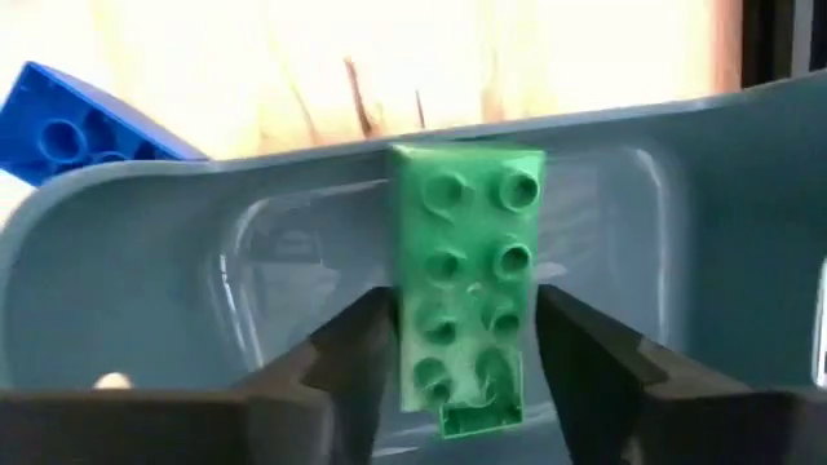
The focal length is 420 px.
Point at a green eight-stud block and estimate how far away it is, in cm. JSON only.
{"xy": [468, 280], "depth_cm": 9.6}
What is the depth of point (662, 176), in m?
0.16
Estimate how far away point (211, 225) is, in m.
0.14
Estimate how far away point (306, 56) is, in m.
0.14
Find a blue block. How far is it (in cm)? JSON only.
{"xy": [78, 127], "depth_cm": 11.8}
